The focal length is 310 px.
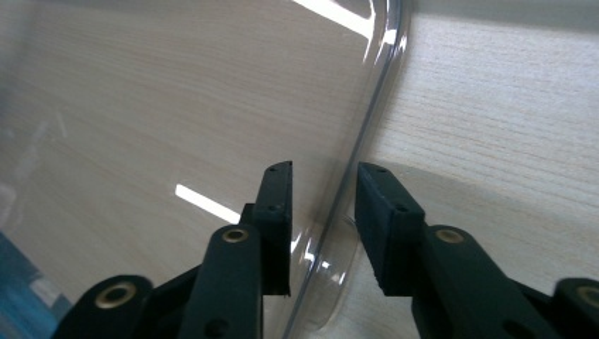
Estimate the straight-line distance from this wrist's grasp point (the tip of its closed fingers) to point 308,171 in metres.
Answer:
0.012

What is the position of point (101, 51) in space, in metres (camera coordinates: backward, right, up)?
(-0.195, -0.127, 0.075)

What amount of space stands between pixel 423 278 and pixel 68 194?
0.212m

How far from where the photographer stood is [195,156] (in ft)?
0.489

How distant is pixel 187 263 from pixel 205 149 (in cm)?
5.4

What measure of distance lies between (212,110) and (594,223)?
14.5cm

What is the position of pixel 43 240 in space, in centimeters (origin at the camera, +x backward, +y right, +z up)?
(-19.6, -16.4, -4.6)

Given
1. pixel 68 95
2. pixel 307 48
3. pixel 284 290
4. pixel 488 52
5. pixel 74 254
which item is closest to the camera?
pixel 284 290

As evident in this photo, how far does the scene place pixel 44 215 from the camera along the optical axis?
0.199 metres

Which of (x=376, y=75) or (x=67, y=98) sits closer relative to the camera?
(x=376, y=75)

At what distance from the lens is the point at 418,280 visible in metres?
0.065

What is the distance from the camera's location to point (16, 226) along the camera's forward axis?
0.212m

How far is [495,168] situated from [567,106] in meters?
0.026

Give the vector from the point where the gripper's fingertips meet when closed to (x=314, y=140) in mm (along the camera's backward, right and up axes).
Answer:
(-11, -3, 18)

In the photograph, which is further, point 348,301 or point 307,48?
point 307,48

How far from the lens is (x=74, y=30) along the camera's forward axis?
212 mm

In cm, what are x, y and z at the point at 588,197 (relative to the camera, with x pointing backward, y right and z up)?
(-8.5, 8.1, -0.8)

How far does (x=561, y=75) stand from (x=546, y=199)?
0.037 meters

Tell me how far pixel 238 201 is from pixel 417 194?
74 millimetres

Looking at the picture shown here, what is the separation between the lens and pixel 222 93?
146 millimetres

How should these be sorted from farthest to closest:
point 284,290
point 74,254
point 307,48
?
point 74,254, point 307,48, point 284,290

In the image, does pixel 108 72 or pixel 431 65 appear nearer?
pixel 431 65

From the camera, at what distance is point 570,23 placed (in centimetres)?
9.2

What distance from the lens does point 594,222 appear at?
84mm

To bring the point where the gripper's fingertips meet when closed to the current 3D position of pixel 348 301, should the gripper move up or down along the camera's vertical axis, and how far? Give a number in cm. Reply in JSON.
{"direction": "down", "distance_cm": 4.1}

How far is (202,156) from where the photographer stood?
5.78 inches

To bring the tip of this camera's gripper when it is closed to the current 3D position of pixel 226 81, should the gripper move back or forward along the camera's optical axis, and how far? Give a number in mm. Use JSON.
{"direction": "forward", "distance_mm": 34}
